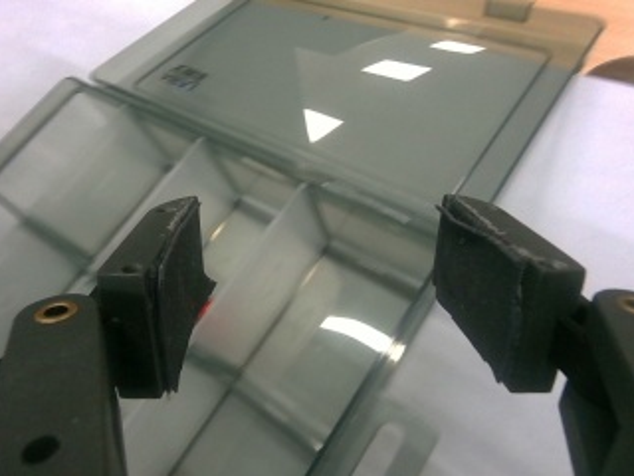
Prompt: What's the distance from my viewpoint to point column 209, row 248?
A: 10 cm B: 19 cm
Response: B

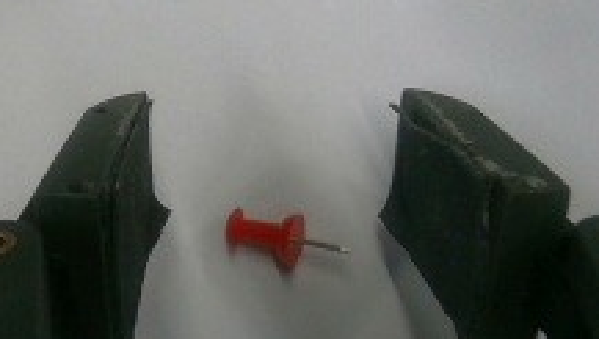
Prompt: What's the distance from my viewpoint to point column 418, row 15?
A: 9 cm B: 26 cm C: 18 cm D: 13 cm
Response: D

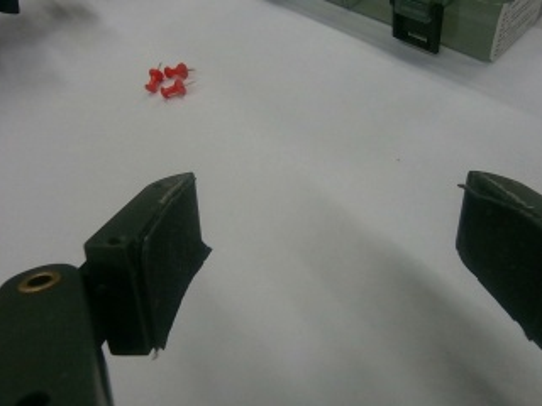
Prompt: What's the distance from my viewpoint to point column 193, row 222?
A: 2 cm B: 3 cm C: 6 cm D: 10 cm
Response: D

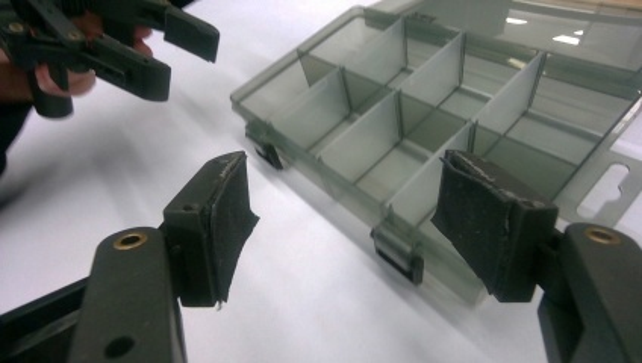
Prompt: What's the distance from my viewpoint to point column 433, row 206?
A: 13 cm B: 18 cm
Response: B

